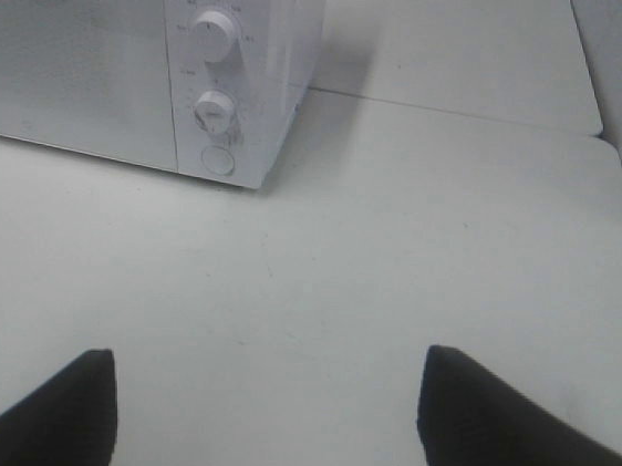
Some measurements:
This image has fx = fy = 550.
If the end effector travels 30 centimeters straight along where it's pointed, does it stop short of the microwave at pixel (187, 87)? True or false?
True.
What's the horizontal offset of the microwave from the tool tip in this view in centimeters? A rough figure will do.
Left 7 centimeters.
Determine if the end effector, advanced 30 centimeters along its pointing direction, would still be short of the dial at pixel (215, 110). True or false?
True.
